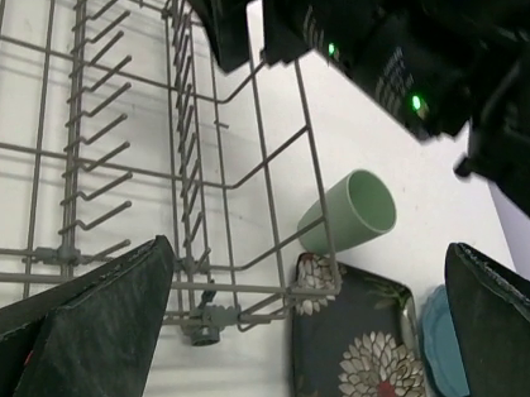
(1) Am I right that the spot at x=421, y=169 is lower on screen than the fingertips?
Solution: no
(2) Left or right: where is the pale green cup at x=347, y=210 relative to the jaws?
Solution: right
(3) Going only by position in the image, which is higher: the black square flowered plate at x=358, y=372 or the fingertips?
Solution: the fingertips
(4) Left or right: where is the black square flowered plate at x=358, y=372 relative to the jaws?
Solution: right
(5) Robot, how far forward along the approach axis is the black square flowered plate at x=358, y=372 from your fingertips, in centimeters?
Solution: 11.5 centimeters
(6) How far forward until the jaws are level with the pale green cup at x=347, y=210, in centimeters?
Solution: 23.9 centimeters
